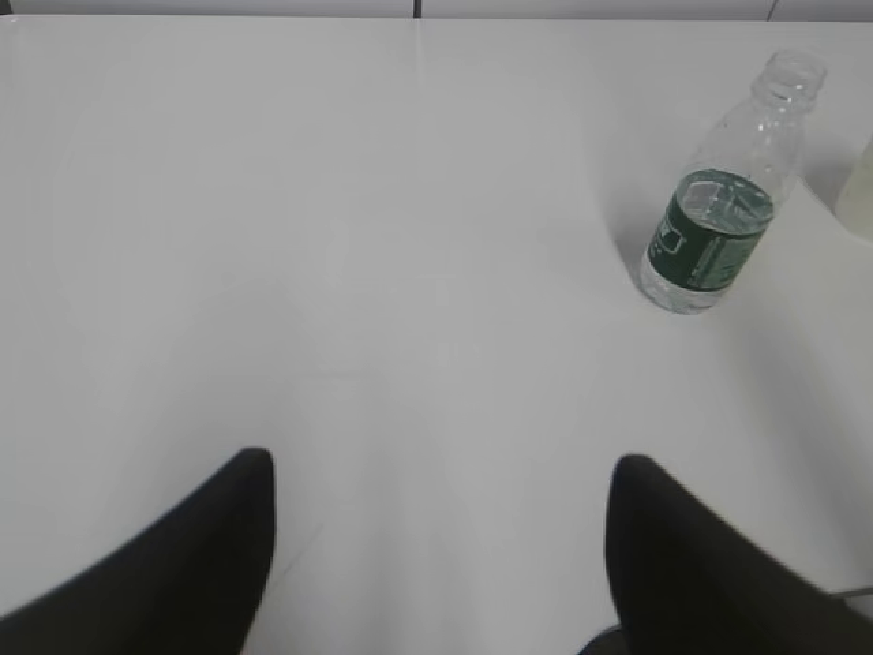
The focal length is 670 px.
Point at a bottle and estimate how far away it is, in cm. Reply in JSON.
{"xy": [738, 180], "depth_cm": 38.0}
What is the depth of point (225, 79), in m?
0.58
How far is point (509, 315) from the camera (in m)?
0.43
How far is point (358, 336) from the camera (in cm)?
41.4
